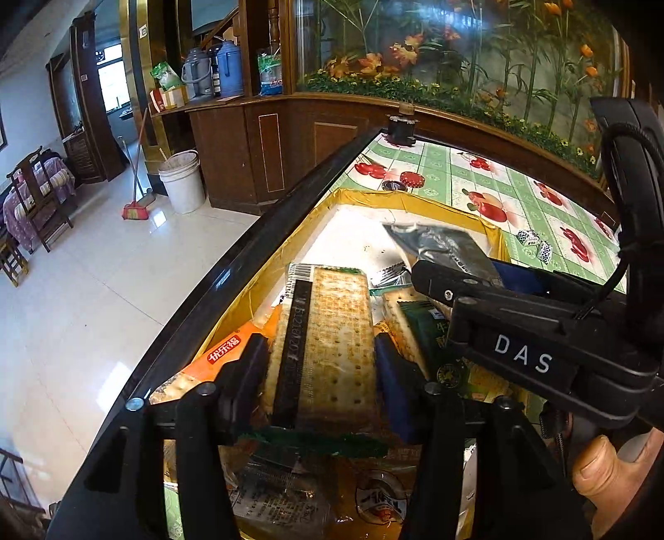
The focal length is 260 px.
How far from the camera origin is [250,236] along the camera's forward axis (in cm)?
26.6

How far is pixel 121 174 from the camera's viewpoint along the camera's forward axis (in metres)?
2.402

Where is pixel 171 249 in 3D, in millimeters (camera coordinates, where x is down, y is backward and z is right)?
(-140, -1372, -902)

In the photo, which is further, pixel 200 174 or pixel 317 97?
pixel 200 174

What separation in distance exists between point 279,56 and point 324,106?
1.240 feet

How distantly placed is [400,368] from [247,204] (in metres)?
1.579

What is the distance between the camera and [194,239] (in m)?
1.431

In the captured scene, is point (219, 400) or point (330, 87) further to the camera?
point (330, 87)

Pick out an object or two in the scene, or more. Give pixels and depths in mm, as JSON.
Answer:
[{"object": "cracker pack", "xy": [332, 332], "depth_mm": 111}]

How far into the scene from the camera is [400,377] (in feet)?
0.266

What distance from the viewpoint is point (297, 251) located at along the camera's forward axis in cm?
22.0

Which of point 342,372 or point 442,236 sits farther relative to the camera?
point 442,236

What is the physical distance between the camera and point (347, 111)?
105.1 centimetres

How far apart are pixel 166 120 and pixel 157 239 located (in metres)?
0.866

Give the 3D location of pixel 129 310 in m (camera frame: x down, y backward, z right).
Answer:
(0.200, -1.070, -1.000)

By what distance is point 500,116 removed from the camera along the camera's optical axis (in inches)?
31.51

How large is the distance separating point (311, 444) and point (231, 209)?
5.574 ft

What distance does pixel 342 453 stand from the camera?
87 millimetres
